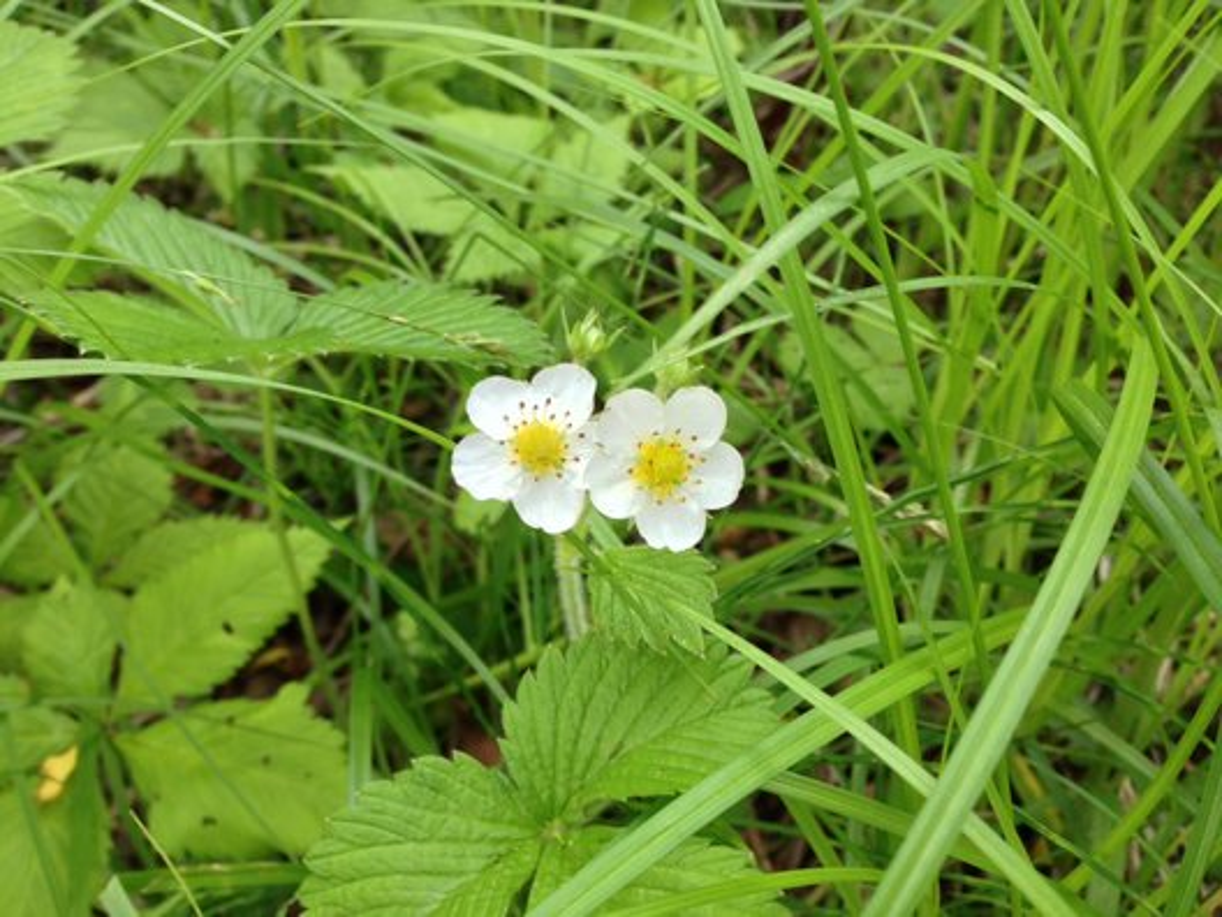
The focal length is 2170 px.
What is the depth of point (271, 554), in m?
0.36
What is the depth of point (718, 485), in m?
0.28
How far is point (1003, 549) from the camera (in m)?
0.36
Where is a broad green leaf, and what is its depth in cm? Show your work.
Pixel: (158, 329)
Opposite edges: (31, 311), (327, 348)
Size in pixels = √((327 - 31)² + (348 - 311)²) = 298 px
Actual size ≈ 4.1 cm
Depth = focal length × actual size / size in pixels = 2170 × 4.1 / 298 = 29.9 cm
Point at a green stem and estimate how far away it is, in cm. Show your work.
Pixel: (288, 547)
Opposite edges: (260, 390), (334, 709)
Size in pixels = √((334 - 260)² + (709 - 390)²) = 327 px
Actual size ≈ 5.2 cm
Depth = focal length × actual size / size in pixels = 2170 × 5.2 / 327 = 34.5 cm
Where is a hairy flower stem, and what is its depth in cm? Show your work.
Pixel: (572, 584)
Opposite edges: (568, 536), (577, 637)
Size in pixels = √((577 - 568)² + (637 - 536)²) = 101 px
Actual size ≈ 1.4 cm
Depth = focal length × actual size / size in pixels = 2170 × 1.4 / 101 = 30.1 cm
